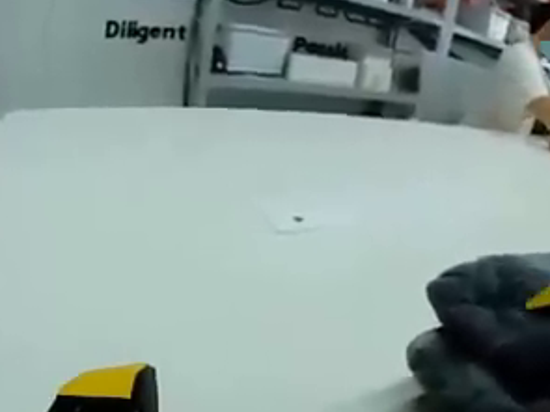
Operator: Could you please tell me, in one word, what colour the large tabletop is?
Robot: White
Operator: Need depth of the folded dark grey fluffy towel seen at (x=536, y=349) from the camera. Give it in centimeters. Just the number.
Robot: 14.1
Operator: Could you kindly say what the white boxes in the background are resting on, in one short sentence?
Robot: The white boxes are resting on a shelf.
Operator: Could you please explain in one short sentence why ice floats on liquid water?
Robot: Ice floats because it is less dense than liquid water.
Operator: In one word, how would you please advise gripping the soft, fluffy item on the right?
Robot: Gently
Operator: Which has the larger distance to the camera, the spot at (x=386, y=183) or the white table seen at (x=209, y=291)?
Robot: spot at (x=386, y=183)
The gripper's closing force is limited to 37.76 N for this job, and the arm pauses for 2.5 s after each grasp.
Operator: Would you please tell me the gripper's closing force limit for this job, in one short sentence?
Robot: The gripper's closing force is limited to 37.76 N.
Operator: Taking 500 cm as the threshold, is the spot at (x=247, y=60) beyond it from the camera?
Robot: No.
Operator: Based on this photo, what's the distance between the folded dark grey fluffy towel seen at (x=536, y=349) and the white table seen at (x=209, y=291), in centimeters? Just the number.
Robot: 21.7
